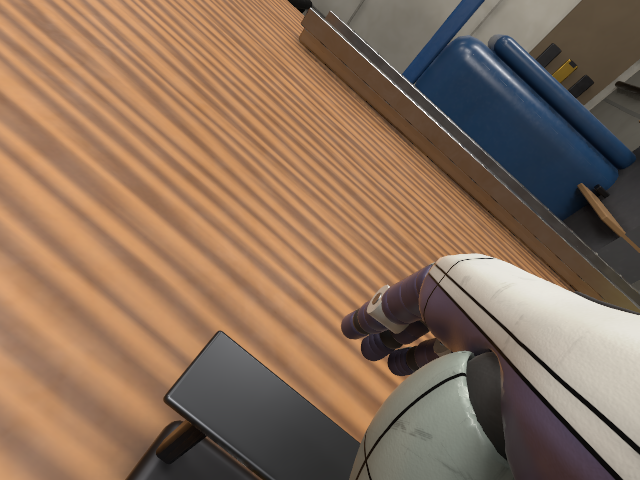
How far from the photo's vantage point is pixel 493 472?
6.8cm

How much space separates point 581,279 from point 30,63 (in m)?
1.657

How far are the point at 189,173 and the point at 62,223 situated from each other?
196 mm

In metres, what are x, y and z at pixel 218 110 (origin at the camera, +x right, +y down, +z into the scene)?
(-0.193, -0.246, 0.706)

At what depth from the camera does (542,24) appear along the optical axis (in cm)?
519.0

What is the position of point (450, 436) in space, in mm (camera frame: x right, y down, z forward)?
(25, 37, 71)

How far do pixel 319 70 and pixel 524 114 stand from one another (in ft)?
6.936

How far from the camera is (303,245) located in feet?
1.972

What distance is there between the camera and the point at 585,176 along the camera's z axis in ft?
9.061

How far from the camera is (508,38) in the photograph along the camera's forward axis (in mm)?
2641

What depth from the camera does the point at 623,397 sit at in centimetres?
5.1

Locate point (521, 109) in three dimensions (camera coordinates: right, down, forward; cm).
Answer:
(146.2, -94.7, 270.0)

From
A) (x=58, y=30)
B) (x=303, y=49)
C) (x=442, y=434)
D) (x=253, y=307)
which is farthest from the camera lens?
(x=303, y=49)

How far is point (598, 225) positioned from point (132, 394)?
306.8cm

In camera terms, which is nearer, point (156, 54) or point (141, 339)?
point (141, 339)

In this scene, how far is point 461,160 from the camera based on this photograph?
1266 millimetres

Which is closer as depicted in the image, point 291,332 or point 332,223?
point 291,332

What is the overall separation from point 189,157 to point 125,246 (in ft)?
0.683

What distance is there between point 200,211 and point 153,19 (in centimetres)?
53.3

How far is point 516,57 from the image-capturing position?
265.4 cm

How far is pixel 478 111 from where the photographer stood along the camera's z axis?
9.135ft

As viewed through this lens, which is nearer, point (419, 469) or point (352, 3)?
point (419, 469)

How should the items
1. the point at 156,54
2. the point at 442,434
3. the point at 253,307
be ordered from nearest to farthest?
the point at 442,434
the point at 253,307
the point at 156,54
